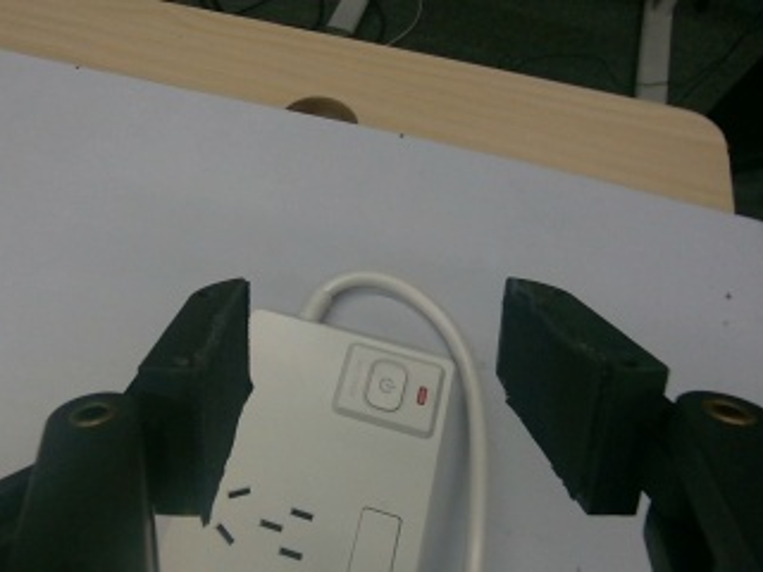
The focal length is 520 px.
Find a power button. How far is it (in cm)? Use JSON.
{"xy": [387, 377], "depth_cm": 19.8}
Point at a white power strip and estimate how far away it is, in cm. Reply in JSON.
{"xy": [327, 494], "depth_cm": 18.1}
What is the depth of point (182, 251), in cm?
25.4
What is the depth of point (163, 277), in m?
0.25
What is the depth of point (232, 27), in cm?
36.4
